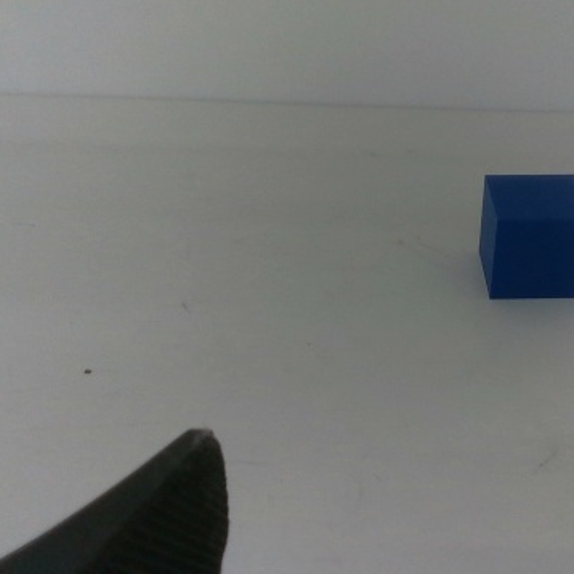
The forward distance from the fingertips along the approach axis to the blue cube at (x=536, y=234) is 10.3 inches.
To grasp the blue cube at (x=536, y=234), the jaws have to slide right.
